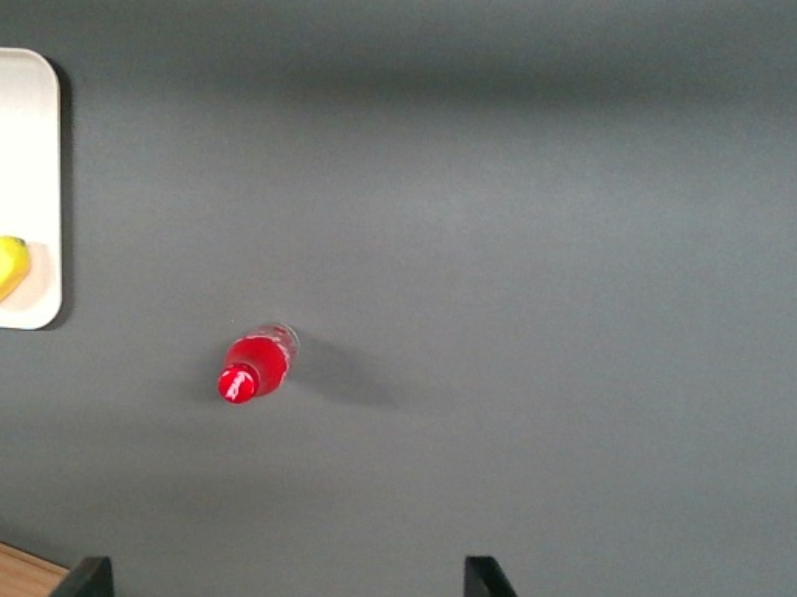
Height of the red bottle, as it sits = 16.8cm
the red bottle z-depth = 46.0cm
